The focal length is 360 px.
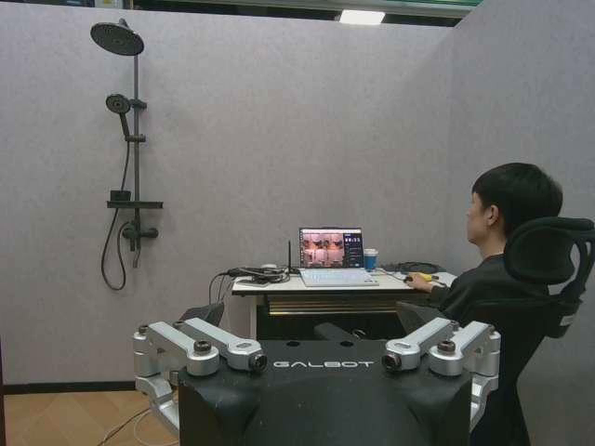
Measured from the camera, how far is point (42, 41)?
1970 millimetres

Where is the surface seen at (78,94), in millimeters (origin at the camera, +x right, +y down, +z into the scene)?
(-1192, -730, 2006)

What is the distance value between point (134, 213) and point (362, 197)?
4.348 ft

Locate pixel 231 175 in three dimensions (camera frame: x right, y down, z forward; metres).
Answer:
(-0.353, -0.291, 2.106)

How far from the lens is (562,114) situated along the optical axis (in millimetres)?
1355

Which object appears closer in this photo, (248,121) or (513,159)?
(513,159)

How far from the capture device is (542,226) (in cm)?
80.5

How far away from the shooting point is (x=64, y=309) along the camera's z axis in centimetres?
208.2

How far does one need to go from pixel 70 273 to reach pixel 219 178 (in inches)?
39.98

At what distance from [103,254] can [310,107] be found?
4.793 feet

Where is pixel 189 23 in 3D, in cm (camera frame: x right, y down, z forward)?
(-58.1, -113.3, 202.4)

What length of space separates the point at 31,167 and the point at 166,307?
3.563ft

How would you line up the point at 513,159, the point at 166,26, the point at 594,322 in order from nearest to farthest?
the point at 594,322 → the point at 513,159 → the point at 166,26

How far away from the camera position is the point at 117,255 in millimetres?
2082

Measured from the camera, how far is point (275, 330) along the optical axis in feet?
6.420

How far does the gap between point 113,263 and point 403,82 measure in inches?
78.76

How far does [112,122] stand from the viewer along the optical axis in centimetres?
203.0

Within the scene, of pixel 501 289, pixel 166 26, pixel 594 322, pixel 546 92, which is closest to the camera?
pixel 501 289

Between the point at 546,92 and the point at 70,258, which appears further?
the point at 70,258

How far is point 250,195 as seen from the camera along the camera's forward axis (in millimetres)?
2122

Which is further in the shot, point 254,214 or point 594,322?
point 254,214

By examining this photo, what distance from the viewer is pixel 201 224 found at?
6.928 feet

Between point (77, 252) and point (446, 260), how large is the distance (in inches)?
85.60
